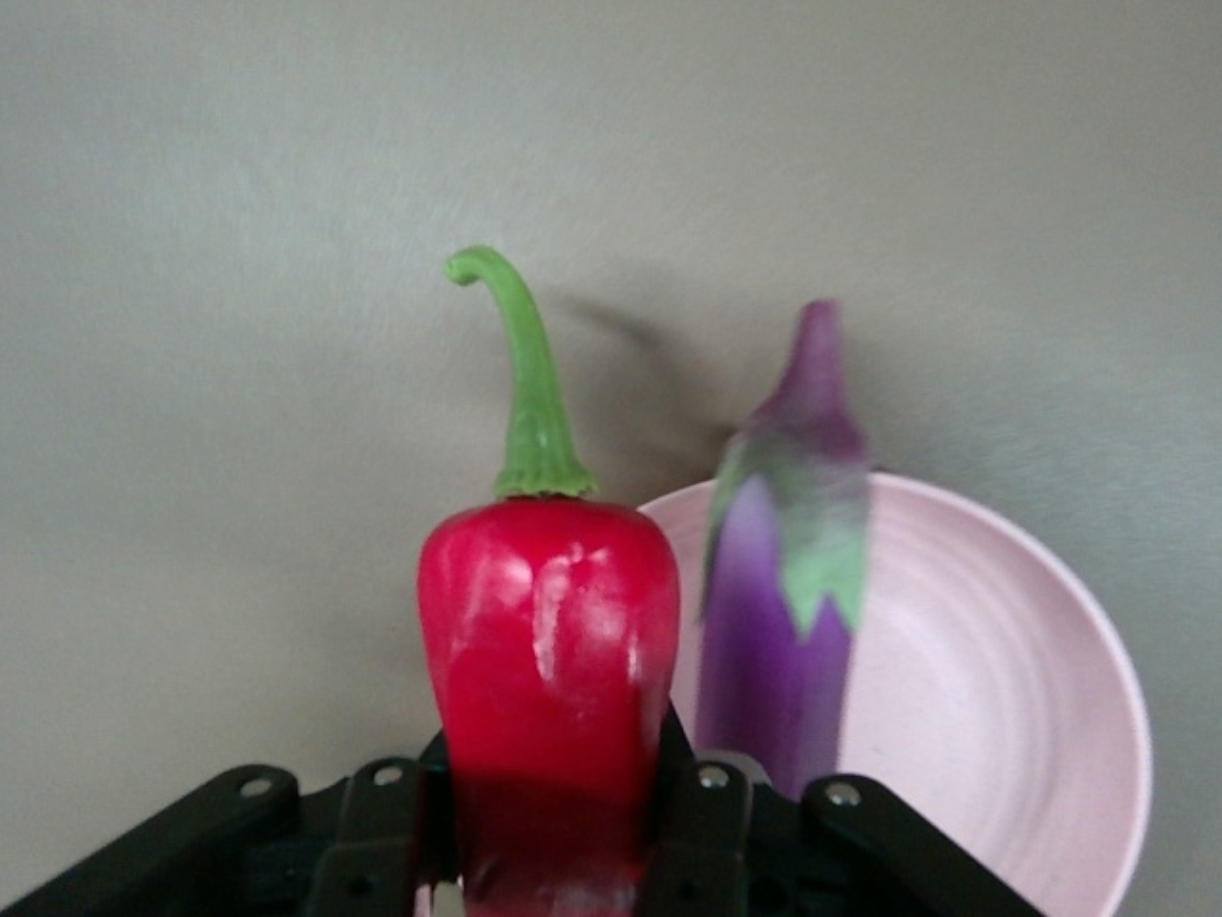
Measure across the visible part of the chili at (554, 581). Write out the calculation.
Real size ≈ 4.2 cm
Opposite edges: (417, 581), (678, 581)
Apparent size = 678 - 417 = 261 px
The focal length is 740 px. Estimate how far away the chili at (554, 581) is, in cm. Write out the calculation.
Depth = focal length * real size / apparent size = 740 * 4.2 / 261 = 11.9 cm
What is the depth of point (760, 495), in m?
0.156
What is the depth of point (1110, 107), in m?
0.199
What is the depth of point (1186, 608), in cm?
22.4
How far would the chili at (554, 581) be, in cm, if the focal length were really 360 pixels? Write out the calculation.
Depth = focal length * real size / apparent size = 360 * 4.2 / 261 = 5.8 cm
